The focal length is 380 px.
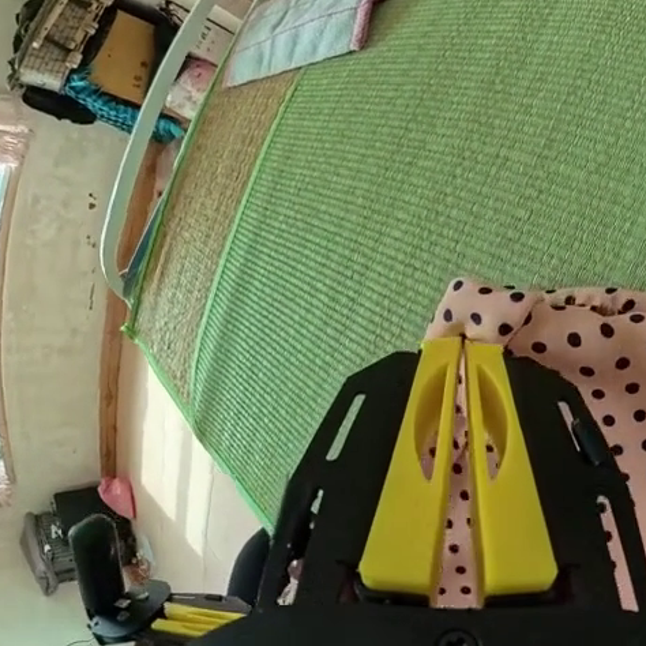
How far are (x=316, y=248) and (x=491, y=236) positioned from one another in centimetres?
16.8

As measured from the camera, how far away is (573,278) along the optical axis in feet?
0.607

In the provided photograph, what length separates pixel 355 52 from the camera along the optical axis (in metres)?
0.351

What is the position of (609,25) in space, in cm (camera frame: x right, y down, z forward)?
(17.2, -21.7, 16.6)

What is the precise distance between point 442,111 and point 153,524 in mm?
3075

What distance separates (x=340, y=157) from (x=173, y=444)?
2112 mm

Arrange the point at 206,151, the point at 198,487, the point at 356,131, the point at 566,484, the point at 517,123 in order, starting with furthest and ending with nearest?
the point at 198,487, the point at 206,151, the point at 356,131, the point at 517,123, the point at 566,484

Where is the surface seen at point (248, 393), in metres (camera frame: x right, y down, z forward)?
(-0.081, 0.072, 0.410)

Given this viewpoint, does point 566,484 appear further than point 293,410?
No

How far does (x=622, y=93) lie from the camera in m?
0.163

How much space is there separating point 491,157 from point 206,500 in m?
2.030

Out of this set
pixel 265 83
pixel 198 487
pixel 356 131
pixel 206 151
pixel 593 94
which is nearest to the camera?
pixel 593 94

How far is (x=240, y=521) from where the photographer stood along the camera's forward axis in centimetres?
161.7

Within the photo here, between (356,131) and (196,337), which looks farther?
(196,337)

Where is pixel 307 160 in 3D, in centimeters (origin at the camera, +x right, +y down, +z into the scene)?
(-2.3, -16.3, 37.8)

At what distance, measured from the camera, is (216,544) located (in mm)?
1822

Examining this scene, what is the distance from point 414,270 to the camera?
0.882 ft

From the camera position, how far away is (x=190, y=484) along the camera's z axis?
1.972 metres

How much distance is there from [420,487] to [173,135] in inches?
95.49

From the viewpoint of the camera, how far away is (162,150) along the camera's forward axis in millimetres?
2284

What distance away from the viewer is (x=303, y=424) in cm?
34.1

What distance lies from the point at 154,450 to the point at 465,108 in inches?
101.25

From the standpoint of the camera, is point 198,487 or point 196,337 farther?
point 198,487
